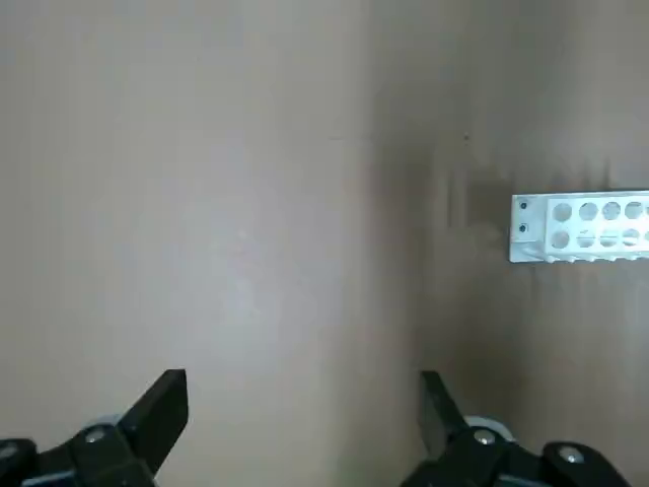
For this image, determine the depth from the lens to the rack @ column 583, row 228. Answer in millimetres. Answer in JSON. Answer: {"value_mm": 485}
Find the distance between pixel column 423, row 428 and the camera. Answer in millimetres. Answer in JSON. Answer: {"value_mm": 134}
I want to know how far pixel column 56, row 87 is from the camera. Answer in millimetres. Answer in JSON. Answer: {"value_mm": 542}
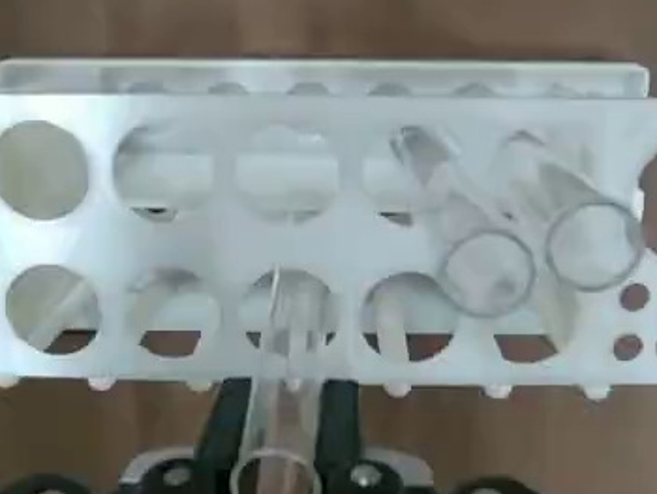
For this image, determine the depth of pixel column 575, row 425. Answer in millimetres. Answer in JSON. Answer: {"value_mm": 292}
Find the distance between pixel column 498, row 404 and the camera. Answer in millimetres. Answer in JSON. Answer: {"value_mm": 290}
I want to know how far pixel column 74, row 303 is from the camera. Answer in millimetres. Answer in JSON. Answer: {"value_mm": 184}
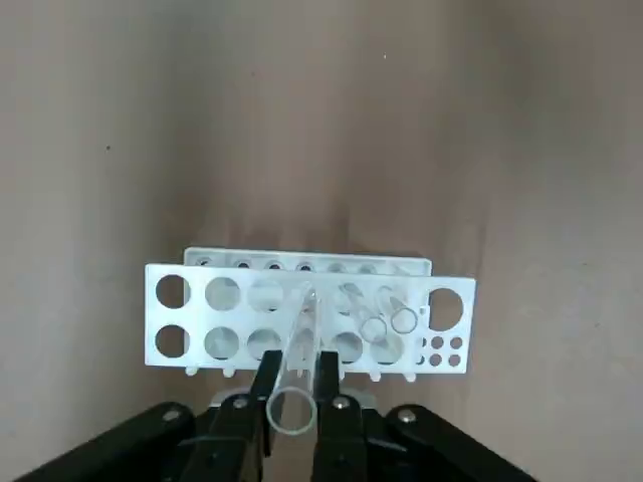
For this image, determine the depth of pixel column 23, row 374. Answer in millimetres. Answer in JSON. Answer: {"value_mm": 352}
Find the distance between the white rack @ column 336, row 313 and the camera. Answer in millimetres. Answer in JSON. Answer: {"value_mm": 263}
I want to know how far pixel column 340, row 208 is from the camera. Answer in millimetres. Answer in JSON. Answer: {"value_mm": 352}
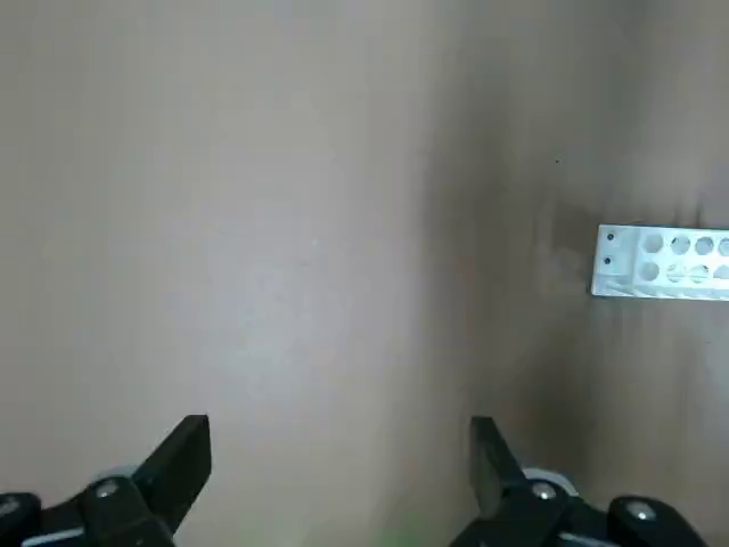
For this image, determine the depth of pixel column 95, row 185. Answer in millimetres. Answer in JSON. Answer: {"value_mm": 607}
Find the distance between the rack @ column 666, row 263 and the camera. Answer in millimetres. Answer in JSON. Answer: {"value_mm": 527}
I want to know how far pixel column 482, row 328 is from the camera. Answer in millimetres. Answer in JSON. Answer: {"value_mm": 641}
